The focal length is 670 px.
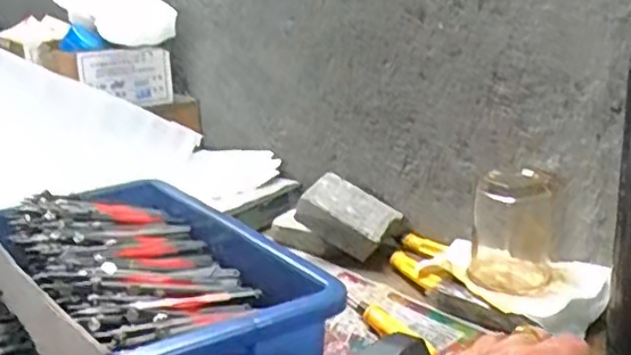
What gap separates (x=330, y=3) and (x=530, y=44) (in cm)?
21.2

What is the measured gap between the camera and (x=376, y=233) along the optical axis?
569mm

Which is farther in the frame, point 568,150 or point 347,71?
point 347,71

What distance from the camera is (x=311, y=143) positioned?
68.6 cm

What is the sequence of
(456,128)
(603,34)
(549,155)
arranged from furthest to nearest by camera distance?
(456,128), (549,155), (603,34)

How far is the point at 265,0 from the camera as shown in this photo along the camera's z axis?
0.710 m

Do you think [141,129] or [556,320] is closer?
[556,320]

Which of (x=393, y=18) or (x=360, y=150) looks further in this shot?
(x=360, y=150)

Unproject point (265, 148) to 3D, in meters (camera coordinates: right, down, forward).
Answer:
(-0.054, -0.032, 0.733)

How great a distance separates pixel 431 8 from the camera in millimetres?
538

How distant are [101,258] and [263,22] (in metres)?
0.369

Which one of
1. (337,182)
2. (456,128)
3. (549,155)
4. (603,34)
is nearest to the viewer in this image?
(603,34)

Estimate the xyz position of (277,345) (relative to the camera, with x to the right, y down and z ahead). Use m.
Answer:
(-0.021, 0.092, 0.366)

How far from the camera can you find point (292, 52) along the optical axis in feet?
2.255

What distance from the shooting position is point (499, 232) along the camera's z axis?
503 millimetres

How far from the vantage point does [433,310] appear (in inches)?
19.85

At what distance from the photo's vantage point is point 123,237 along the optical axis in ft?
1.557

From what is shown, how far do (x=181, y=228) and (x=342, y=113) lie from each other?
0.208 metres

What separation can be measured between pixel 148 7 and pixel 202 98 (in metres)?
0.121

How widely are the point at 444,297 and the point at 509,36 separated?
0.198 m

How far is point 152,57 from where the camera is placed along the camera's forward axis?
0.760 meters

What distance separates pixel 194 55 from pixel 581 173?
48.4cm

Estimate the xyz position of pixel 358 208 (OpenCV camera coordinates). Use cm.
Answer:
(3.8, 2.8, 59.3)
